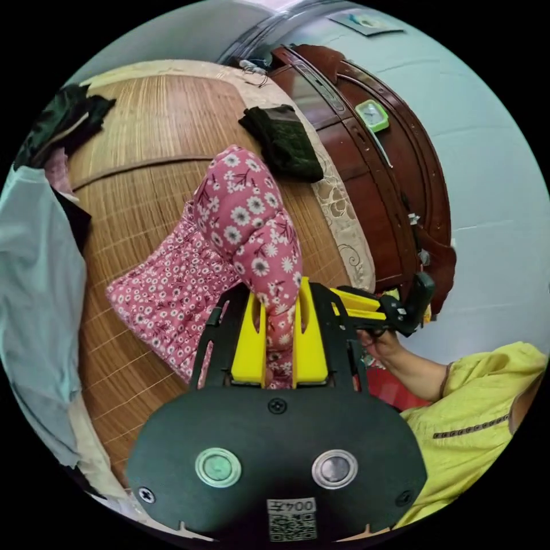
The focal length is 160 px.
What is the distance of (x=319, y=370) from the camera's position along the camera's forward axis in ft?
0.206

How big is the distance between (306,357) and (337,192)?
32.43 inches

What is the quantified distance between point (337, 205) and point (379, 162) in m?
0.360

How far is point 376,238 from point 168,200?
89.4 centimetres

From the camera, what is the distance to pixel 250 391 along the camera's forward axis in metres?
0.050

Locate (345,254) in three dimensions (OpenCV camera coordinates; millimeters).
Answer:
(332, -124, 730)

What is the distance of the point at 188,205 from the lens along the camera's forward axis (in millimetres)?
279

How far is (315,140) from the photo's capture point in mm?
614

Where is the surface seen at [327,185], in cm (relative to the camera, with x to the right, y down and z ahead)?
(24.2, -45.3, 67.3)

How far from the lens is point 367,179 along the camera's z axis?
2.154ft

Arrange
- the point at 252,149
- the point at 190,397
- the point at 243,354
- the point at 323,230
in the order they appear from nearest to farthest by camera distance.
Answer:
the point at 190,397 → the point at 243,354 → the point at 252,149 → the point at 323,230

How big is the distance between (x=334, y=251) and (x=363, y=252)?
0.601 feet

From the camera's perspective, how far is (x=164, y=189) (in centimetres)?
26.9

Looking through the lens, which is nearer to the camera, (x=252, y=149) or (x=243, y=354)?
(x=243, y=354)

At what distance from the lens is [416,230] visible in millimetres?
684

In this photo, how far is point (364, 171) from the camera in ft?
2.114

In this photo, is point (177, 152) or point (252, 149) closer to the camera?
point (177, 152)

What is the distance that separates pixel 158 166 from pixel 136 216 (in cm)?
13.9

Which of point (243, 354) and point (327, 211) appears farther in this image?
point (327, 211)

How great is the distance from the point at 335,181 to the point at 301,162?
277 millimetres

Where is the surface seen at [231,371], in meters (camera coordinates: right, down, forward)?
(-0.019, 0.039, 0.062)

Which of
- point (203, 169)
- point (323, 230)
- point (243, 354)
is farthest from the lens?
point (323, 230)

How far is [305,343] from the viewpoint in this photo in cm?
7.4
